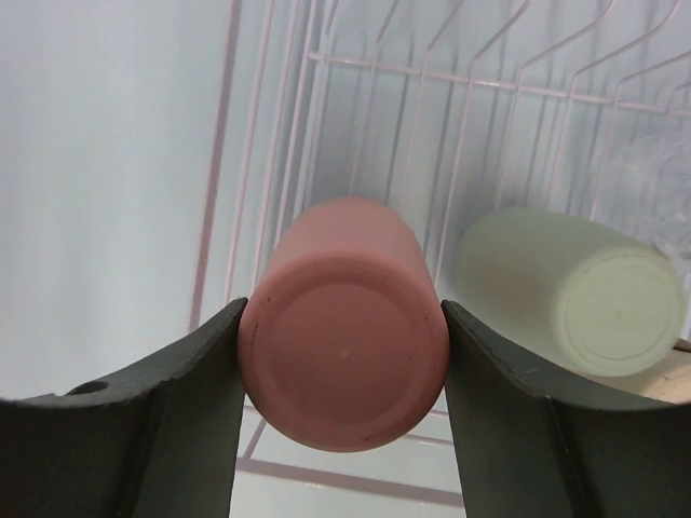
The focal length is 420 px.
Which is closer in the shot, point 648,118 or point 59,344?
point 648,118

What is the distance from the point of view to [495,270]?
203 mm

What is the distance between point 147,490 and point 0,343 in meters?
0.323

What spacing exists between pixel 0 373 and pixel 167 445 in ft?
1.068

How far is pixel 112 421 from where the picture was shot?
0.199 ft

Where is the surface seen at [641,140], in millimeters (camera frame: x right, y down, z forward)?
(190, -79, 272)

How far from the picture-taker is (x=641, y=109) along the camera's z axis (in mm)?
270

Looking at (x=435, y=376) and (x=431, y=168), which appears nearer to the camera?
(x=435, y=376)

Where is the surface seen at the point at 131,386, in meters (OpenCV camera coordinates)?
(-0.039, 0.023, 0.075)

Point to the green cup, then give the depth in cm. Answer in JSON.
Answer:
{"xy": [567, 302], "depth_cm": 15.8}

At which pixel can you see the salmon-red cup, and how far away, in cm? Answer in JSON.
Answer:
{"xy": [347, 345], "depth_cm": 11.8}

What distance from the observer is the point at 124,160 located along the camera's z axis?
290 millimetres

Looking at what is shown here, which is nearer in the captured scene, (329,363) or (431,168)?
(329,363)

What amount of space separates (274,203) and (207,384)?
0.664 feet

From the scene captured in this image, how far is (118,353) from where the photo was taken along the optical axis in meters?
0.303

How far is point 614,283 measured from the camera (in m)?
0.157

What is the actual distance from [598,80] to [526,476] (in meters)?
0.283

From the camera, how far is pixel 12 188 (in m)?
0.295

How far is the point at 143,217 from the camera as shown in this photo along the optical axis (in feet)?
0.960

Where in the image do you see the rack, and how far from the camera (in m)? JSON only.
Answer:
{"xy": [324, 108], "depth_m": 0.280}
